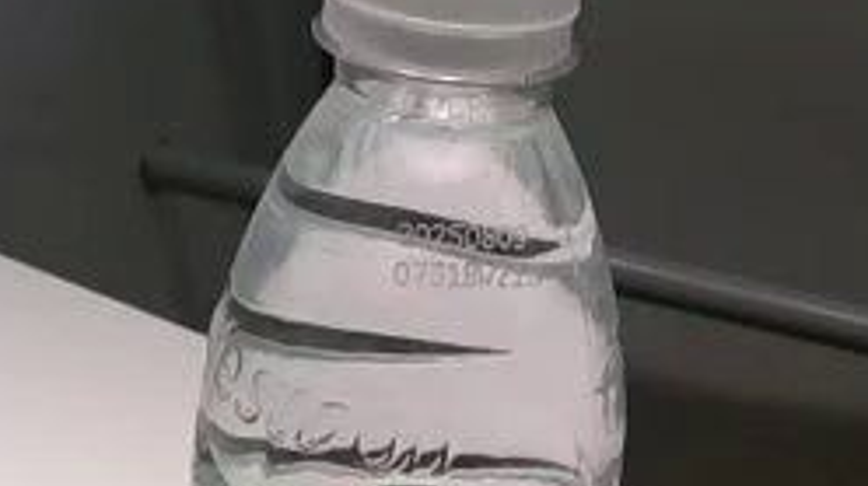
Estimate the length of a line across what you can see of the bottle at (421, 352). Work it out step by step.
Physical size ≈ 5.3 cm
Edge pixels: (215, 323), (621, 381)
Size in the image = √((621 - 215)² + (381 - 323)²) = 410 px
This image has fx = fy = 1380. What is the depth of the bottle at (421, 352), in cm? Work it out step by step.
Distance = focal length · physical size / size in the image = 1380 · 5.3 / 410 = 17.8 cm
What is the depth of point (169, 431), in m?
0.441
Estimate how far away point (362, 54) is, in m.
0.158
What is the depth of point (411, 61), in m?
0.156
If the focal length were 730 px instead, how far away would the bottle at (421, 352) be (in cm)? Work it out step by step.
Distance = focal length · physical size / size in the image = 730 · 5.3 / 410 = 9.4 cm
